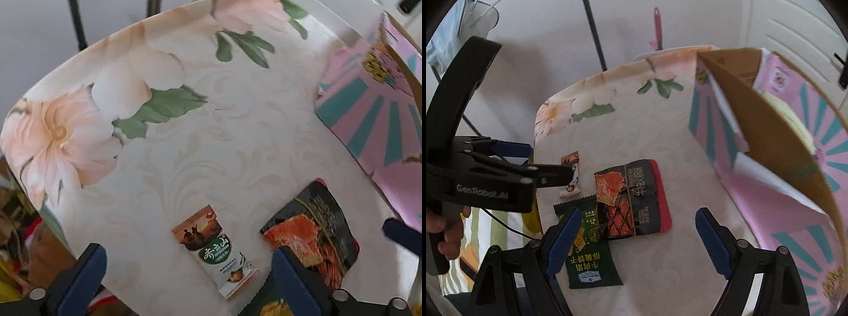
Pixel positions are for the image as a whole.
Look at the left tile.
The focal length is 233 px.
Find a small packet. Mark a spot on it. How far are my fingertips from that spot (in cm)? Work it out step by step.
Where the fingertips would meet: pixel (189, 243), depth: about 13.1 cm
Small packet: pixel (214, 252), depth: about 13.2 cm
Forward = object depth - fingertip depth = 13.2 - 13.1 = 0.1 cm
Right of the fingertips: about 1.5 cm
Down from the fingertips: about 0.5 cm
Straight-line distance = sqrt(forward^2 + right^2 + down^2) = sqrt(0.1^2 + 1.5^2 + 0.5^2) = 1.6 cm
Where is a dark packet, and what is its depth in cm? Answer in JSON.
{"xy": [315, 233], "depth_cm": 13.7}
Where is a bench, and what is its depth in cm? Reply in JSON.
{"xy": [227, 135], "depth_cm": 16.3}
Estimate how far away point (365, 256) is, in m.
0.154
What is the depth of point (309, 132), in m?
0.179
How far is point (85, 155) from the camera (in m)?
0.141
